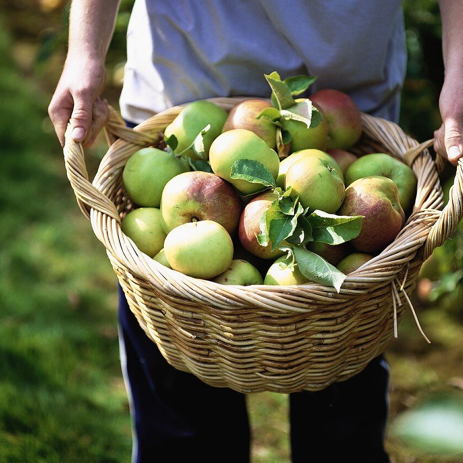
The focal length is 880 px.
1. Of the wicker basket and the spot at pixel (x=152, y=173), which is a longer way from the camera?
The spot at pixel (x=152, y=173)
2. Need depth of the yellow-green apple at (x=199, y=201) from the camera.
949 millimetres
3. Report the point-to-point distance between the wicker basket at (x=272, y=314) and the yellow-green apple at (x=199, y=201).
168 millimetres
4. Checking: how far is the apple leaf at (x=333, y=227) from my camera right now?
917 millimetres
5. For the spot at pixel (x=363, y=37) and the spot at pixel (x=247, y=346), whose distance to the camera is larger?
The spot at pixel (x=363, y=37)
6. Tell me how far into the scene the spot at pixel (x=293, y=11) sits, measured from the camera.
1003 millimetres
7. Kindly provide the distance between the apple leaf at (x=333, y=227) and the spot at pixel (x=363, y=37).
248 millimetres
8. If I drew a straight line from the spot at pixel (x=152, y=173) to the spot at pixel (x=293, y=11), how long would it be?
245 millimetres
